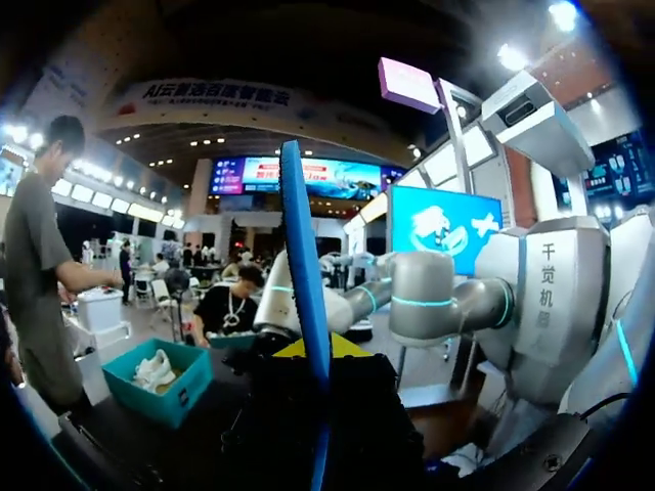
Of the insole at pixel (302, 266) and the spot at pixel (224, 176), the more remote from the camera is the spot at pixel (224, 176).
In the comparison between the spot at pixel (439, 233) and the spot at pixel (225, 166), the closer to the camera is the spot at pixel (439, 233).
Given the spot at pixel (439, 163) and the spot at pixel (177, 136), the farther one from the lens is the spot at pixel (177, 136).
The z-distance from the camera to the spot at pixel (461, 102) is 2.07 metres.
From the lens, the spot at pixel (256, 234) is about 6.64 metres away.
